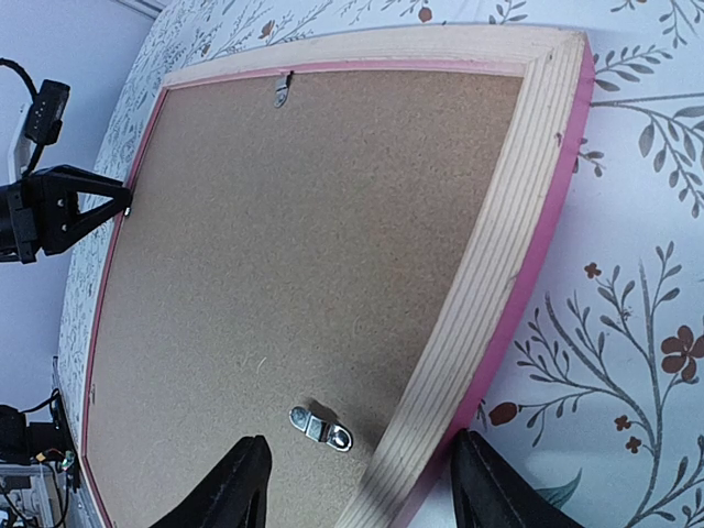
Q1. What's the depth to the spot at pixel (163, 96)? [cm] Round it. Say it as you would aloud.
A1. Twenty-nine centimetres.

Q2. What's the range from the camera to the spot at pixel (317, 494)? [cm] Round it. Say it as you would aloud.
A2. Eleven centimetres.

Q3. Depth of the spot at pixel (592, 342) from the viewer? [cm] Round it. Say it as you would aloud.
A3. Eight centimetres.

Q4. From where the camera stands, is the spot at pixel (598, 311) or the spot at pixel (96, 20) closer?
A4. The spot at pixel (598, 311).

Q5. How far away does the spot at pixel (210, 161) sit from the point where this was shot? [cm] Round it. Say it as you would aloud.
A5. Twenty centimetres.

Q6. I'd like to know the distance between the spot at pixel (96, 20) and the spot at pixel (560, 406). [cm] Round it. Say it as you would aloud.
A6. Eighty-three centimetres.

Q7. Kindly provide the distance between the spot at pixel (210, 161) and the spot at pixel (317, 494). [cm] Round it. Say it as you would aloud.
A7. Eighteen centimetres.

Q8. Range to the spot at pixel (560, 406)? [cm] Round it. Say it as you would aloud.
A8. Eight centimetres.

